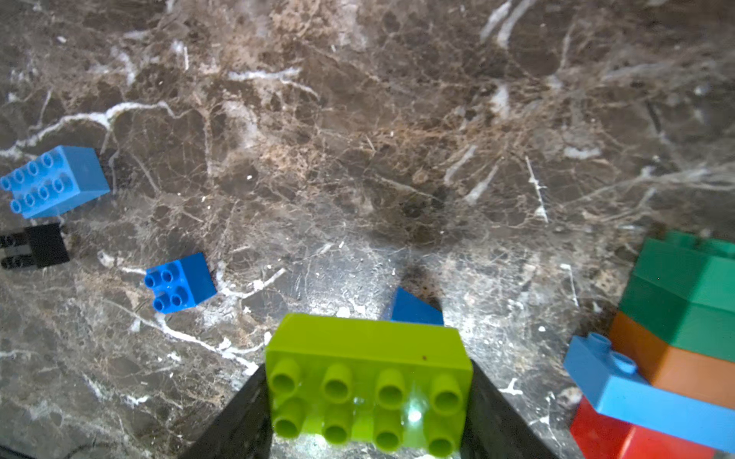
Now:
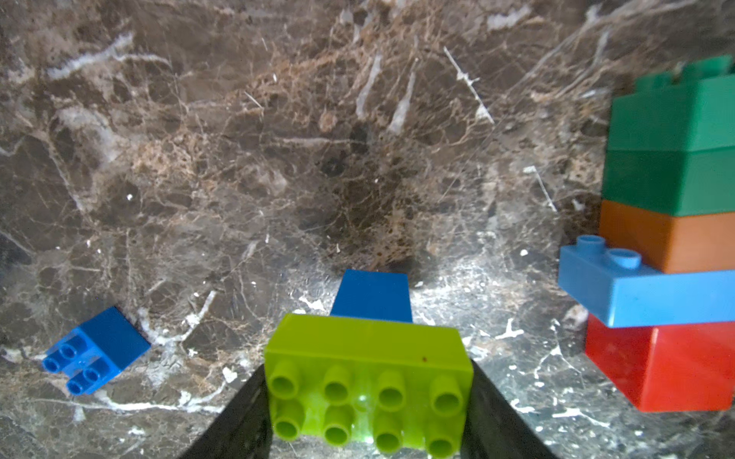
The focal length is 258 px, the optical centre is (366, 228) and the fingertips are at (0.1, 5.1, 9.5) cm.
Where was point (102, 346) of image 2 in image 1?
[189, 281]
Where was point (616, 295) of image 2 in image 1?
[609, 389]
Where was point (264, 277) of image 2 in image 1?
[327, 272]
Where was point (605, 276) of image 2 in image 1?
[604, 371]
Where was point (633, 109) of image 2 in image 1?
[659, 253]
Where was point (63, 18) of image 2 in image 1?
[256, 43]
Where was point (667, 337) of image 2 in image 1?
[641, 439]
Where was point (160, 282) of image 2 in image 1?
[245, 247]
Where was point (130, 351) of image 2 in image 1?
[204, 292]
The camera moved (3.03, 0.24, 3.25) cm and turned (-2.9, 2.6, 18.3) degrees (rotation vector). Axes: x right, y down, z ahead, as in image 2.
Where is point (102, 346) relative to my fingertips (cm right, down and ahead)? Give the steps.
In image 1: (189, 281)
Lens distortion: small
Without the rotation = (189, 281) rotated by (2.9, -2.6, -18.3) degrees = (199, 325)
Parallax in x = 199 - 102 = 97 px
Pixels from centre = 199 - 366 = -167 px
Depth = (focal length * move right - pixels from centre * move ahead) / parallax = (258 * 3.03 - (-167) * 3.25) / 97 = (781.74 - (-542.75)) / 97 = 1324.49 / 97 = 13.7 cm
Right of the camera: about -14.1 cm
Down from the camera: about 5.8 cm
Offset = (right, down, depth) - fingertips = (-14.1, 5.8, 13.7) - (0.1, 5.1, 9.5) = (-14.2, 0.7, 4.2) cm
Between the fingers? no
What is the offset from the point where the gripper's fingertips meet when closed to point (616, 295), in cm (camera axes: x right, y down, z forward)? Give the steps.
In image 1: (609, 389)
Lens distortion: small
Without the rotation = (609, 389) rotated by (2.9, -2.6, -18.3) degrees = (616, 289)
Parallax in y = 289 - 295 = -6 px, too small to triangulate
Estimated depth: about 9.3 cm
Right of the camera = (x - centre x) * depth / focal length = (616 - 366) * 9.3 / 258 = 9.0 cm
Down from the camera = (y - centre y) * depth / focal length = (295 - 228) * 9.3 / 258 = 2.4 cm
Offset = (right, down, depth) - fingertips = (9.0, 2.4, 9.3) - (0.1, 5.1, 9.5) = (8.9, -2.7, -0.2) cm
Between the fingers? no
